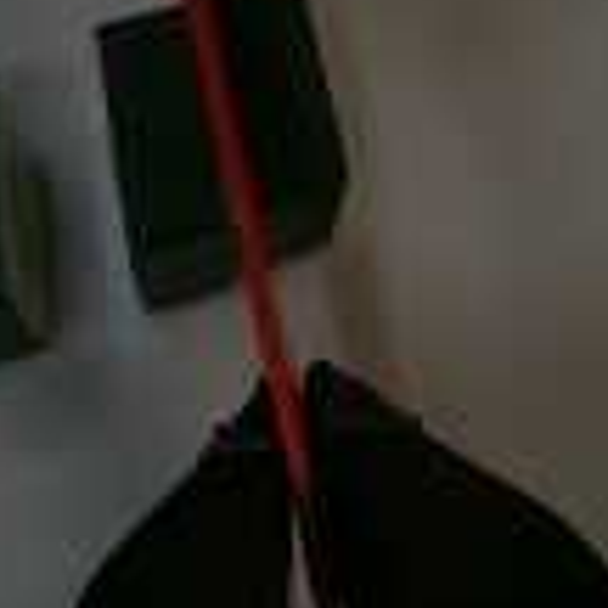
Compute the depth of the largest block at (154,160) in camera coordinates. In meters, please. 0.151 meters
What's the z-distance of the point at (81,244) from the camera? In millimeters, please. 184 millimeters
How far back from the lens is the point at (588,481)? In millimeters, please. 177 millimeters
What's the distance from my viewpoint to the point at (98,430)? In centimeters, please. 17.7 centimeters
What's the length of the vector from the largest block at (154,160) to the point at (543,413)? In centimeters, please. 8.8 centimeters
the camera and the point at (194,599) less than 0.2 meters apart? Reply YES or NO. YES
